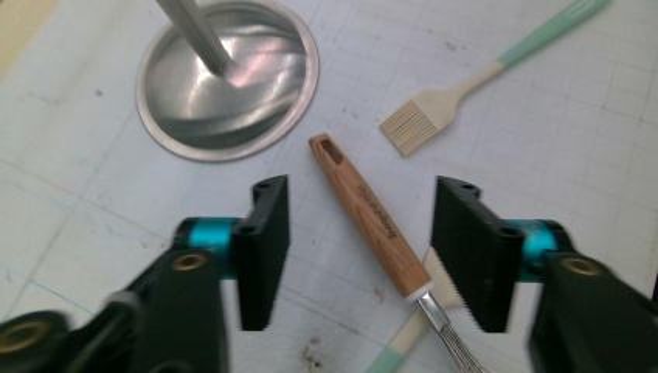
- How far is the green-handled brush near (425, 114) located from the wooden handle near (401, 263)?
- roughly 4.2 inches
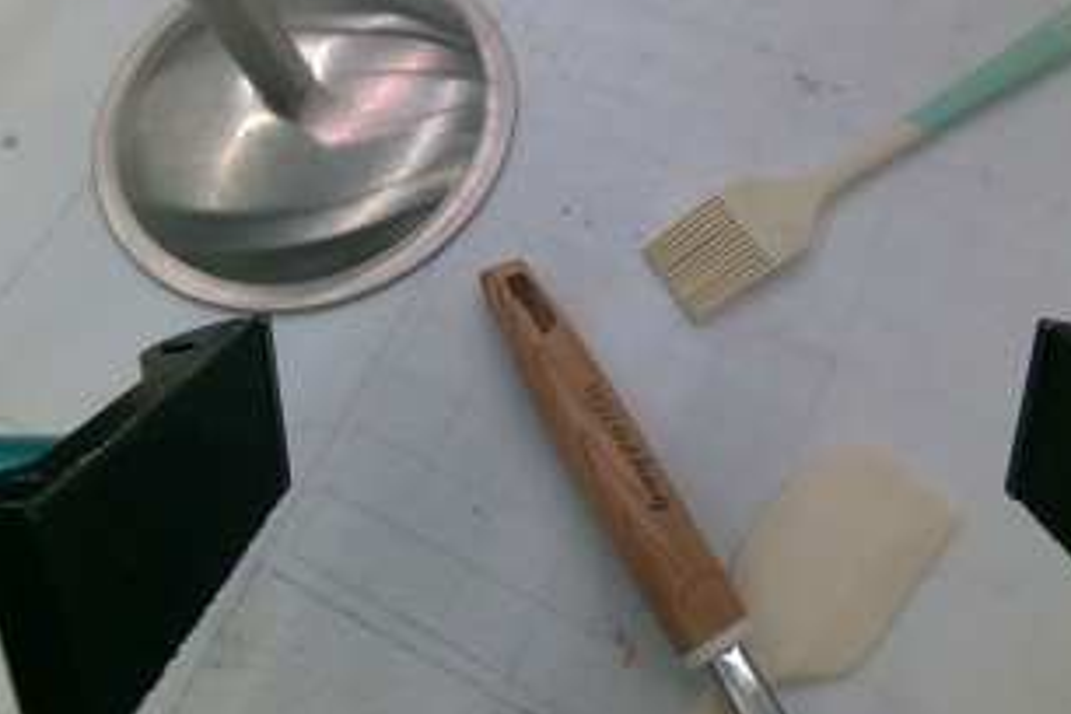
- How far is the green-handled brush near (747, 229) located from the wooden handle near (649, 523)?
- roughly 3.8 inches
